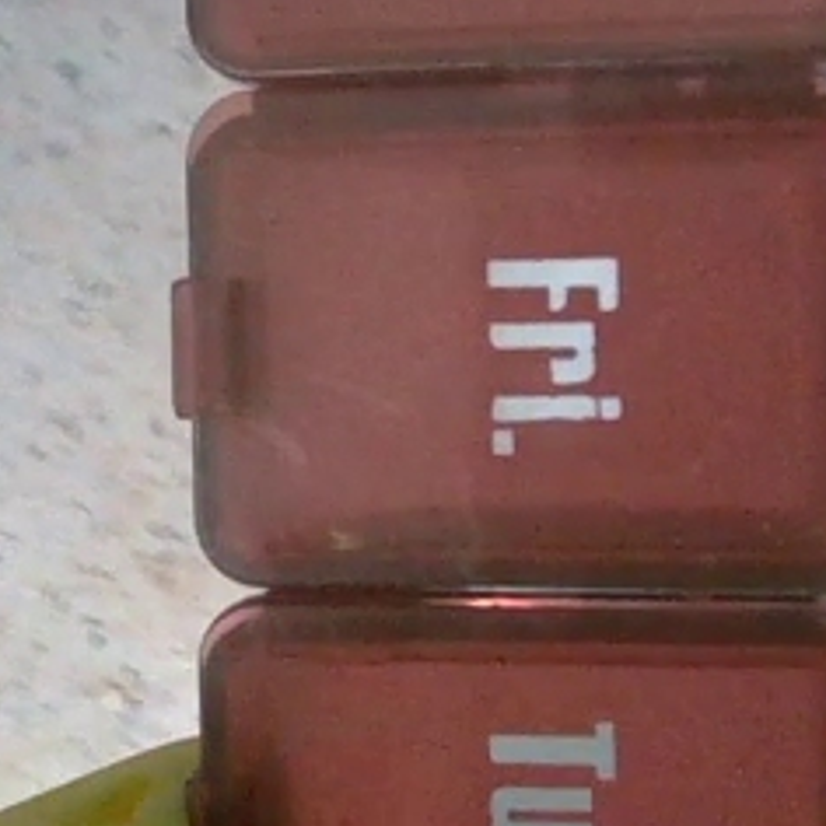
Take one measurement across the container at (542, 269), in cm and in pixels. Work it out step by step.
True size ≈ 2.7 cm
Edges: (542, 82), (542, 586)
Size in pixels = 586 - 82 = 504 px
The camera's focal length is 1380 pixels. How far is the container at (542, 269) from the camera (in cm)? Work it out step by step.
Distance from the camera = focal length · true size / size in pixels = 1380 · 2.7 / 504 = 7.4 cm
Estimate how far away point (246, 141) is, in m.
0.076
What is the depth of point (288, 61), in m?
0.075
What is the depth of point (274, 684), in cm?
7.6
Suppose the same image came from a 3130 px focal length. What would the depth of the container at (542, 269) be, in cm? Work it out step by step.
Distance from the camera = focal length · true size / size in pixels = 3130 · 2.7 / 504 = 16.8 cm
